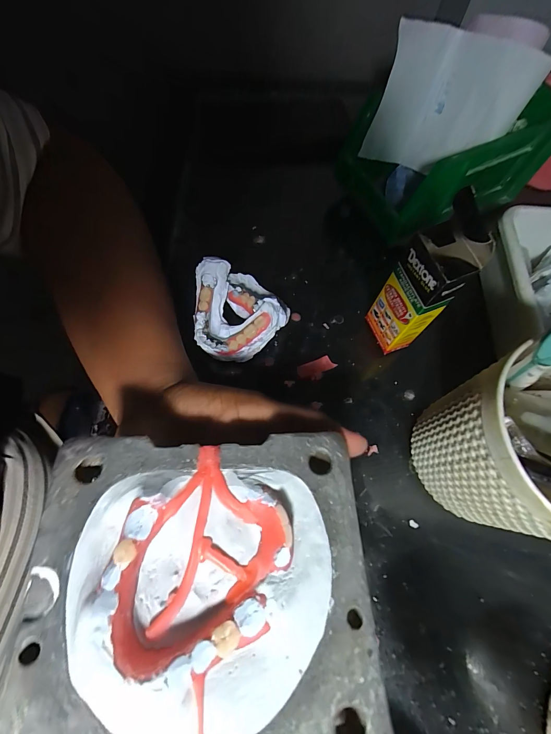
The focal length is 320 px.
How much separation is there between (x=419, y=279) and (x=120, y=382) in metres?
0.200

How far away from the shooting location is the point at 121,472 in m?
0.135

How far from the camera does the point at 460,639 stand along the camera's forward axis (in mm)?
201

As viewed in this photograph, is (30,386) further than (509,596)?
Yes

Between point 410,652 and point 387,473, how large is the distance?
106 mm

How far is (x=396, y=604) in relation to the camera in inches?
8.14

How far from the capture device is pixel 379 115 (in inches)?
10.74

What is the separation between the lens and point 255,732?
10.5cm

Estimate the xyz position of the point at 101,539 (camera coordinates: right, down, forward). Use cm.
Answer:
(-6.8, 6.8, 12.4)

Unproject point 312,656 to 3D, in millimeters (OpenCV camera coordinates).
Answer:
(13, 105, 115)

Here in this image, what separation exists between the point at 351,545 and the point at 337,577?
0.043 ft

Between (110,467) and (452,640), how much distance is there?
0.233 meters

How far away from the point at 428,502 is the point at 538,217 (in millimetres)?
242

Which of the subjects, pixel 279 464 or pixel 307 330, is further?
pixel 307 330

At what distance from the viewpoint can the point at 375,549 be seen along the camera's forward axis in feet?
0.714

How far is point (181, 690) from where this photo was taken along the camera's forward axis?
0.102 m

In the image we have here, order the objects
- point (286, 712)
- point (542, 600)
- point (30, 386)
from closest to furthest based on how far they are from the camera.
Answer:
point (286, 712), point (542, 600), point (30, 386)

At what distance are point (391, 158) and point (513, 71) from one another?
0.098 m

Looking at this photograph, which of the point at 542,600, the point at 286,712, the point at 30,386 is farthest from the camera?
the point at 30,386

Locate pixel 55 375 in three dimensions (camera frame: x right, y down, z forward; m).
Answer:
(-0.284, 0.011, 0.410)

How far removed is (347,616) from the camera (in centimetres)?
12.2

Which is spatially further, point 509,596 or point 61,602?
point 509,596

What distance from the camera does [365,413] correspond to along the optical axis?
9.96 inches
